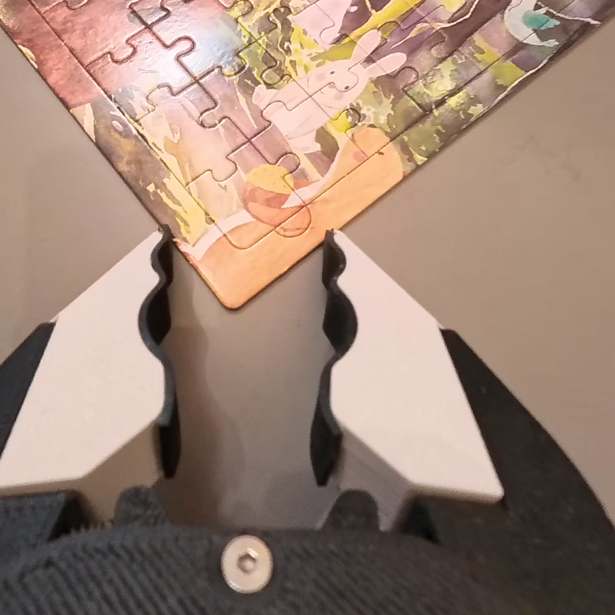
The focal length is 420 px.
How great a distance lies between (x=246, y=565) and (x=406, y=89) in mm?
173

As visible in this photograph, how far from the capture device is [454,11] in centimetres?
18.0

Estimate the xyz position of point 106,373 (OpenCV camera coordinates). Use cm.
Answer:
(-3.8, 1.2, 7.6)

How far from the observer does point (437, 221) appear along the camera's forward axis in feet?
0.53

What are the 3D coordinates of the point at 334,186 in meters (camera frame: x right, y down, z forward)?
(0.009, -0.047, 0.159)

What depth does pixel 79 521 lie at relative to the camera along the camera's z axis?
0.06 metres

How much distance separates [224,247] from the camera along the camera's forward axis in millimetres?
149

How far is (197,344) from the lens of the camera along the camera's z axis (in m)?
0.14

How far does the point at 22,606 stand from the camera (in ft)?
0.15

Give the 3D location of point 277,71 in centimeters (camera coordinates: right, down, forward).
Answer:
(-1.3, -9.7, 16.4)

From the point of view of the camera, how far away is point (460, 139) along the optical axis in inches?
6.69

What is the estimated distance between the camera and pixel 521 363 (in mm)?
157

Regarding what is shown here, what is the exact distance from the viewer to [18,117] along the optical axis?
146 mm
